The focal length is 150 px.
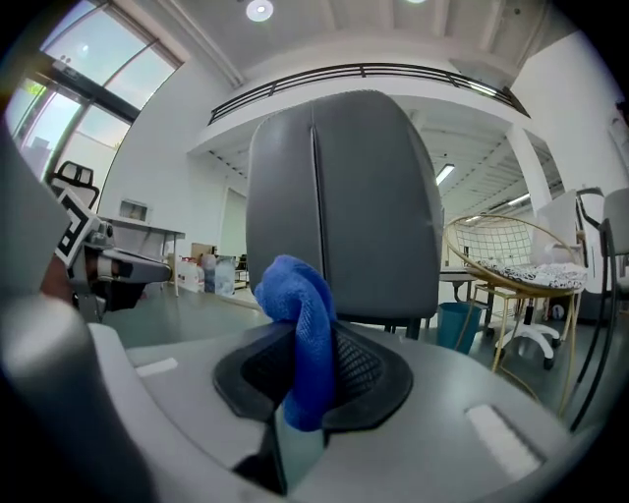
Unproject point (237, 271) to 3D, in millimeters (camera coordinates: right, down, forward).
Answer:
(-2022, 605, 3450)

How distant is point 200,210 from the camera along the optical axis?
100.00 inches

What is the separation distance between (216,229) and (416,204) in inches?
147.67

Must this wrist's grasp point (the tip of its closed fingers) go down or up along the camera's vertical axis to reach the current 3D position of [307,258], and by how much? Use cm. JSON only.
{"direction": "up", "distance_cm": 3.3}

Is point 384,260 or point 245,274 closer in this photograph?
point 384,260

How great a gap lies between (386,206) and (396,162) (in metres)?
0.07

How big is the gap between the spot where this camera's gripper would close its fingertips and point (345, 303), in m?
0.16

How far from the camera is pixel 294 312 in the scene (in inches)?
3.68

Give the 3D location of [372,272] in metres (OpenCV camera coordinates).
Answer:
(0.089, 0.040, 0.231)

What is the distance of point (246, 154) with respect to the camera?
2661mm

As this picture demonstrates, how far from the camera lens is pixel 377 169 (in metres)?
0.21

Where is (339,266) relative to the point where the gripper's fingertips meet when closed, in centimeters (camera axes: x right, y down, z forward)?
(4.4, -2.1, 14.1)

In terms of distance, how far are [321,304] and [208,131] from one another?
333.2 centimetres

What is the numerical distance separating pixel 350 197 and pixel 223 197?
3.81m

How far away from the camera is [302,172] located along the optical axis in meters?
0.24

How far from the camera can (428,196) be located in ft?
0.63

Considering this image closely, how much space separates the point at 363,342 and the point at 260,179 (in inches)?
12.31

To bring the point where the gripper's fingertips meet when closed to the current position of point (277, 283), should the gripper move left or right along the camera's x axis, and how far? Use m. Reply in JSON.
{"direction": "left", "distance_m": 0.021}

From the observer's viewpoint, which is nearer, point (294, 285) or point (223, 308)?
point (294, 285)

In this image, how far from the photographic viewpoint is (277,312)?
0.10 m

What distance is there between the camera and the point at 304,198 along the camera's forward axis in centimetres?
25.1

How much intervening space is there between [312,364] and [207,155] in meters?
3.89

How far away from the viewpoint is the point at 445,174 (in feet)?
7.30

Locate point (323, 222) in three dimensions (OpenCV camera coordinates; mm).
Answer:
(10, -42, 246)

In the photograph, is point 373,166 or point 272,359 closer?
point 272,359

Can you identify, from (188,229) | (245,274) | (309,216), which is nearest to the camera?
(309,216)

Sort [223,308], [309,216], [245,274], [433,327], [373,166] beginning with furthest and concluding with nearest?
[245,274] > [223,308] > [433,327] > [309,216] > [373,166]
